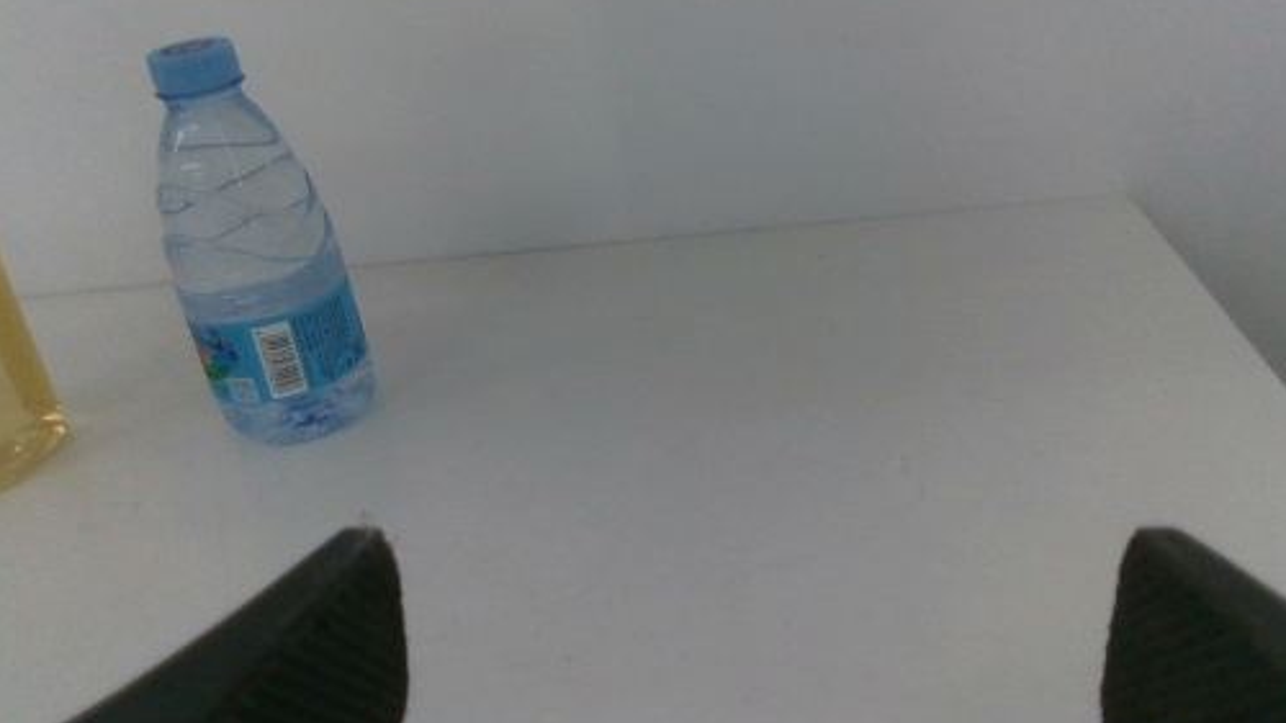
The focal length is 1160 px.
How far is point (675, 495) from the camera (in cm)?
44.1
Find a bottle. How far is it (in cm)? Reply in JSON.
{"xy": [258, 266], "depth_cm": 46.3}
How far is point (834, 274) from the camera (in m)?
0.598
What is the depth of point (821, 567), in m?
0.396
